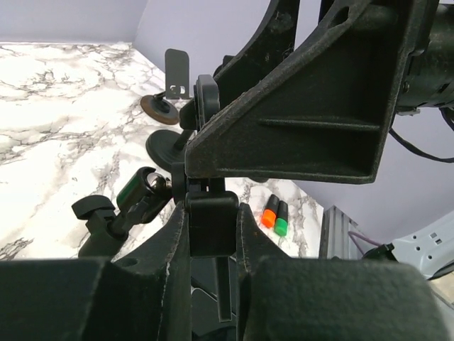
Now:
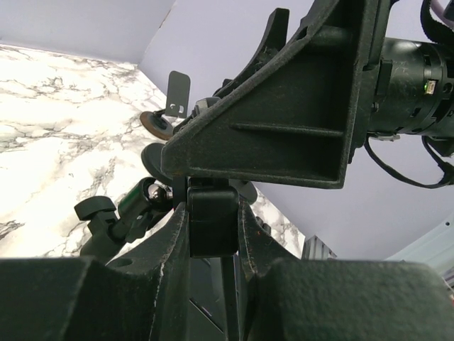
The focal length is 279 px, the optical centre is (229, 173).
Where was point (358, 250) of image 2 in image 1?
[380, 217]
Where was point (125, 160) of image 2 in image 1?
[129, 154]
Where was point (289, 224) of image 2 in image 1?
[306, 197]
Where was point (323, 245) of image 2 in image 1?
[343, 214]
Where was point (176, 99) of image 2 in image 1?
[175, 79]
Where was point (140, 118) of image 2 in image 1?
[140, 104]
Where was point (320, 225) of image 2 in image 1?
[339, 195]
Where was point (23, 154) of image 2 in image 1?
[22, 164]
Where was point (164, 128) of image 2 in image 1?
[167, 111]
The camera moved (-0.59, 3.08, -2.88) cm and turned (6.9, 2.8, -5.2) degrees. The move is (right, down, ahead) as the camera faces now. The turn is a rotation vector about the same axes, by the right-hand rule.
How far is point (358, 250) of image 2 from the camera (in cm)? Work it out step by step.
Same point in image 1: (380, 217)
Lens distortion: small
With the camera's turn undone = (380, 217) rotated by (-6.9, -2.8, 5.2) degrees = (361, 264)
Shift in y = 264 − 250 = 14 px
Pixels from centre = 264 − 173 = 91 px
Depth = (focal length × move down − pixels from centre × move ahead) / shift = (279 × 3.08 − 91 × (-2.88)) / 14 = (859.32 − (-262.08)) / 14 = 1121.4 / 14 = 80.1 cm
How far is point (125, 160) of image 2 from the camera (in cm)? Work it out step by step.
Same point in image 1: (129, 154)
Lens distortion: small
With the camera's turn undone = (129, 154) rotated by (-6.9, -2.8, 5.2) degrees = (114, 178)
Shift in y = 178 − 160 = 18 px
Pixels from centre = 178 − 173 = 5 px
Depth = (focal length × move down − pixels from centre × move ahead) / shift = (279 × 3.08 − 5 × (-2.88)) / 18 = (859.32 − (-14.4)) / 18 = 873.72 / 18 = 48.5 cm
